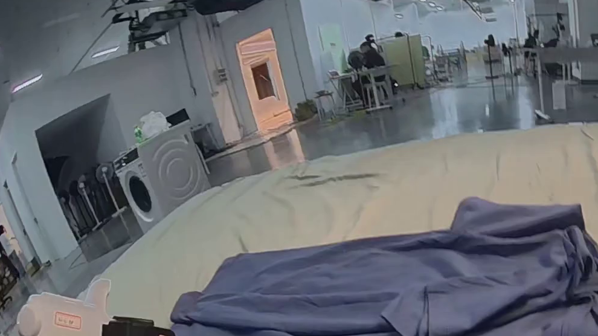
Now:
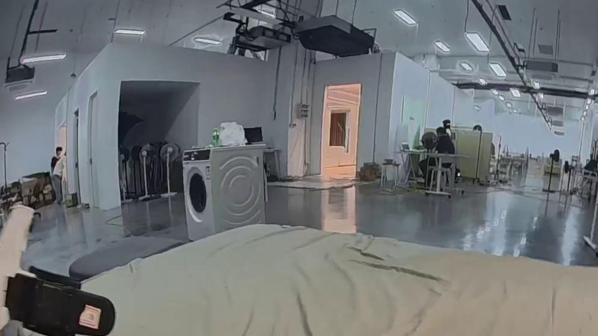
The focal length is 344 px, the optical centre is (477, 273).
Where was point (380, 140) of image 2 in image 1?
[306, 76]
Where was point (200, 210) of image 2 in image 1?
[148, 209]
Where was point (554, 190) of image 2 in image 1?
[498, 75]
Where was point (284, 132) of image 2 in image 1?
[208, 104]
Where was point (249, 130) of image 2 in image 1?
[173, 116]
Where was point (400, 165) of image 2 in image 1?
[334, 93]
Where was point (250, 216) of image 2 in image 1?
[195, 193]
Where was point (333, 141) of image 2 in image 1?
[261, 95]
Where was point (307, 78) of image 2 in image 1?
[215, 43]
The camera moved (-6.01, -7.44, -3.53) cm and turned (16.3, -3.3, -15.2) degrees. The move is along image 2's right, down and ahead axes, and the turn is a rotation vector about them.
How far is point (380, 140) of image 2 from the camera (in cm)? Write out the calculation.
In image 1: (306, 76)
Lens distortion: too large to triangulate
Depth ~ 693.8 cm
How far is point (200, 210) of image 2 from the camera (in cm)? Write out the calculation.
In image 1: (148, 209)
Lens distortion: too large to triangulate
Depth ~ 224.4 cm
